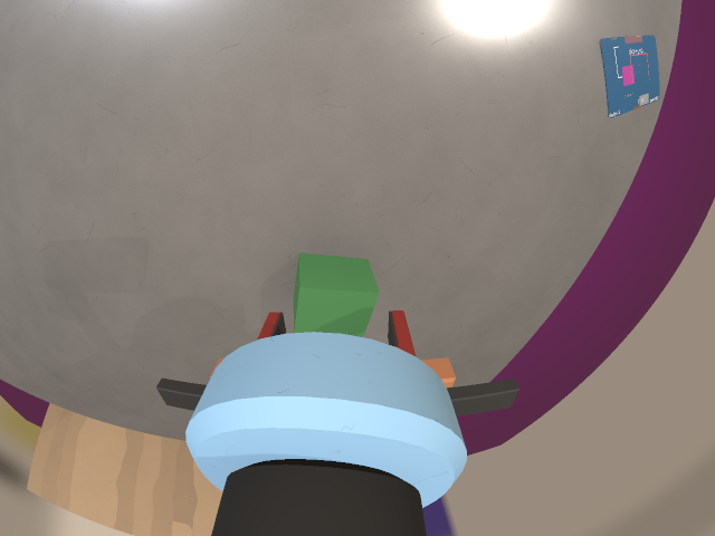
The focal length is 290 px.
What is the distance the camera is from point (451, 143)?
121 millimetres

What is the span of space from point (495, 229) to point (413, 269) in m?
0.06

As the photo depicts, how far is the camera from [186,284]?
5.62 inches

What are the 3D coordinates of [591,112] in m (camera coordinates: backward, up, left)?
(-0.114, 0.095, -0.142)

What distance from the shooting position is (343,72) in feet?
0.31

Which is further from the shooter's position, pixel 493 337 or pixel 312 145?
pixel 493 337

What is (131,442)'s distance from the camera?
373mm

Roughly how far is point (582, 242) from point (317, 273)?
0.676 feet

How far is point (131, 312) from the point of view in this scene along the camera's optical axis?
0.482 feet

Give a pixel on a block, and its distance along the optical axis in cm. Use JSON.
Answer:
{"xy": [333, 295], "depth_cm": 12.9}

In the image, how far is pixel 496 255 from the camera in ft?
0.56

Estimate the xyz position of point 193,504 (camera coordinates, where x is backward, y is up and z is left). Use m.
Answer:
(-0.336, -0.433, 0.300)

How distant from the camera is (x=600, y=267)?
148.2 centimetres

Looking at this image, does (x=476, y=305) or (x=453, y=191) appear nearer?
(x=453, y=191)

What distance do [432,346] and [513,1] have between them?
23.5cm

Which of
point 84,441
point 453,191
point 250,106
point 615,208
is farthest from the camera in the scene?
point 84,441

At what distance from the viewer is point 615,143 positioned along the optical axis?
128 millimetres

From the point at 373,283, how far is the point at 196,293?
0.10 metres

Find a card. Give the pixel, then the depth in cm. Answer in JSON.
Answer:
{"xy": [616, 84], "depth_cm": 10.1}
